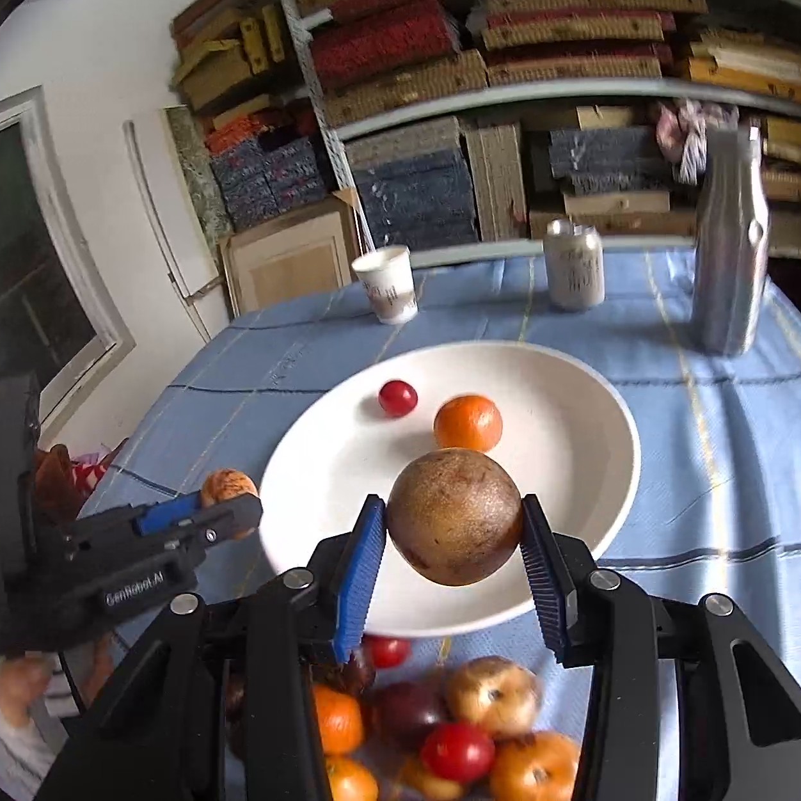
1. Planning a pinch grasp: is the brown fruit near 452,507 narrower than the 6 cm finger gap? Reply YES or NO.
YES.
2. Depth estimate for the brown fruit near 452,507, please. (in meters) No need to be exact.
0.10 m.
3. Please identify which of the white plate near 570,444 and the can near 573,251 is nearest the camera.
The white plate.
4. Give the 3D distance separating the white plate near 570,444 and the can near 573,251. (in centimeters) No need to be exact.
21 cm.
